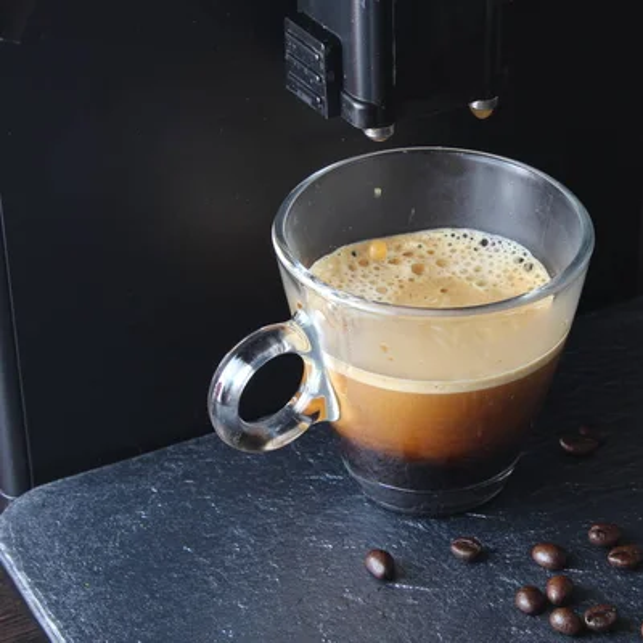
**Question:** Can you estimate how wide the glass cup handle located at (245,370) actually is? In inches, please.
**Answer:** about 1.2in

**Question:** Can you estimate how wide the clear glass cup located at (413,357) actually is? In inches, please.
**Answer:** about 3.3in

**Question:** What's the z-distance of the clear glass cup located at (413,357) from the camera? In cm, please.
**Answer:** about 66.7cm

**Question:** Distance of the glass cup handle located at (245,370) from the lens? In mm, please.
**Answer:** about 671mm

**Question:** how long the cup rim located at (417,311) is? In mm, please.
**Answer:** about 86mm

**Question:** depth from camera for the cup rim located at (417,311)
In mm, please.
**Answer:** about 656mm

